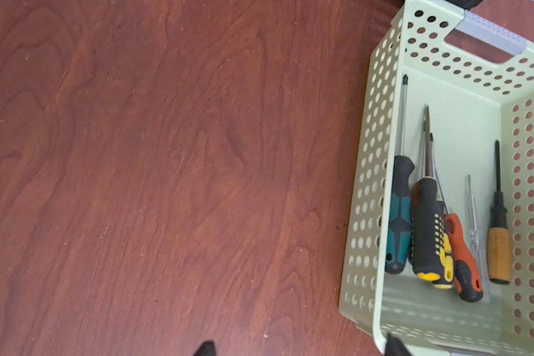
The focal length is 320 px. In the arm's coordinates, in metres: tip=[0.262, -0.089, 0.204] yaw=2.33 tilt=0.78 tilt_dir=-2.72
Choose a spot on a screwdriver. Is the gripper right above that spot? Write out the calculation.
Screwdriver: at (497, 235)
Spot straight below the gripper: (234, 285)
Offset right in the image: about 0.284 m
Offset up in the image: about 0.044 m
Image right, in the arm's axes = (cos(yaw), sin(yaw)) = (cos(2.33), sin(2.33)) = (-0.688, 0.725)
Image up, in the arm's axes = (-sin(yaw), cos(yaw)) = (-0.725, -0.688)
Move = offset right * image right + offset up * image up = 0.284 * (-0.688, 0.725) + 0.044 * (-0.725, -0.688) = (-0.227, 0.176) m
Goal = tip + move = (0.262, -0.089) + (-0.227, 0.176) = (0.035, 0.087) m
Distance to move = sqrt((-0.227)^2 + 0.176^2) = 0.287 m
Lined up (within 0.02 m)? 0.287 >= 0.02, so no
